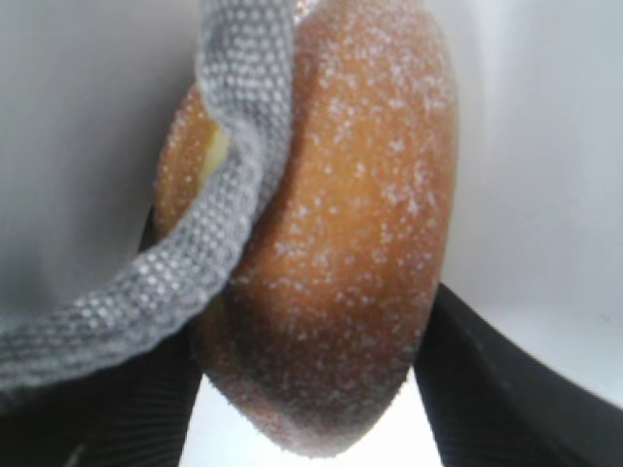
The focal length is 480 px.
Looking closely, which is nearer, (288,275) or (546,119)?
(288,275)

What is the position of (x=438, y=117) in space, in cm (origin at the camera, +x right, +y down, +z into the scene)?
(2.3, -1.8, 9.0)

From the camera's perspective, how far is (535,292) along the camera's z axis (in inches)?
5.37

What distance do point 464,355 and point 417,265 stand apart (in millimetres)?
19

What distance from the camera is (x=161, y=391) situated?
0.090 meters

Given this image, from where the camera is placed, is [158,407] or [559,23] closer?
[158,407]

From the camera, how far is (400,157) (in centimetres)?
8.2

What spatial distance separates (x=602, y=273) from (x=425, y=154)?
0.260ft

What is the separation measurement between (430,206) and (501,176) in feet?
0.207

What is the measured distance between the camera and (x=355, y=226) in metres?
0.080

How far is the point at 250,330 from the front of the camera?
85mm

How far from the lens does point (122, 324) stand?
71 mm

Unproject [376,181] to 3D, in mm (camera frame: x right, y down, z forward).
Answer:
(10, -6, 80)

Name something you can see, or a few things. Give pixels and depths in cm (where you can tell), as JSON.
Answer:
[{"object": "grey handle strap", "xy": [224, 196]}, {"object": "bread", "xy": [340, 242], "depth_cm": 8.0}]

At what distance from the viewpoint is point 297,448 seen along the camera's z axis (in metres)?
0.107

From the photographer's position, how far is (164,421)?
0.092m
